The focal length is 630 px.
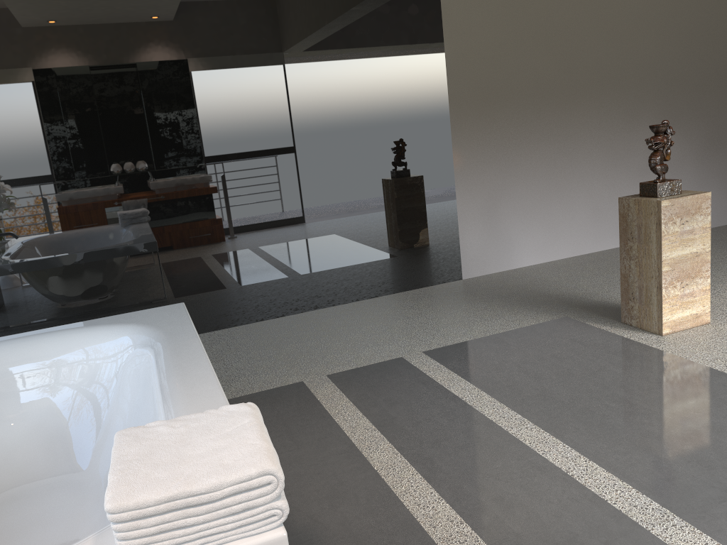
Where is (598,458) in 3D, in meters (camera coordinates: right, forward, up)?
(0.81, 2.17, -0.66)

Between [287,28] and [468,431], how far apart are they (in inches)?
112

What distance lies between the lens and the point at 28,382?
8.36 feet

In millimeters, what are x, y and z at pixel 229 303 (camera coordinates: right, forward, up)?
(-890, 4188, -247)

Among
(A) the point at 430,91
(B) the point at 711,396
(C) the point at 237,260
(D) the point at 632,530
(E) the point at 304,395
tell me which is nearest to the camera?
(D) the point at 632,530

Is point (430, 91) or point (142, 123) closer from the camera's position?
point (142, 123)

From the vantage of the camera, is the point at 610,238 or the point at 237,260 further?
the point at 610,238

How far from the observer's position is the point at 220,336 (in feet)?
13.3

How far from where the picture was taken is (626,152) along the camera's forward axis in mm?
5170

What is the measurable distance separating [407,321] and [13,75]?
106 inches

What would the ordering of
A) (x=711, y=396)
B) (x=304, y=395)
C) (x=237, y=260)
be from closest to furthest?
(x=711, y=396) → (x=304, y=395) → (x=237, y=260)

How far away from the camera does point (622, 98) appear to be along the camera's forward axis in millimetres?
5070

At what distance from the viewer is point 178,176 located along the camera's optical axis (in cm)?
395

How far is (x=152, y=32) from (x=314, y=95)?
1.05 metres

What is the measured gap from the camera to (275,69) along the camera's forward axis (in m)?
4.05

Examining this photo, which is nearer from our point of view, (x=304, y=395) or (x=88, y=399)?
(x=88, y=399)

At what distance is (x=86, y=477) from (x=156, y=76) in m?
2.43

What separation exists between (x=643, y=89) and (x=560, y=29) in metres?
0.94

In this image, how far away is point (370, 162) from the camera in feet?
14.4

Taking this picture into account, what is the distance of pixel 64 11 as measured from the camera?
358cm

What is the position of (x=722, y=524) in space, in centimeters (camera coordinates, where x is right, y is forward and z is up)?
(101, 177, -73)

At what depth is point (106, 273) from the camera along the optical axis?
12.7 ft

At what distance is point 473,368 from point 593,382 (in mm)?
567
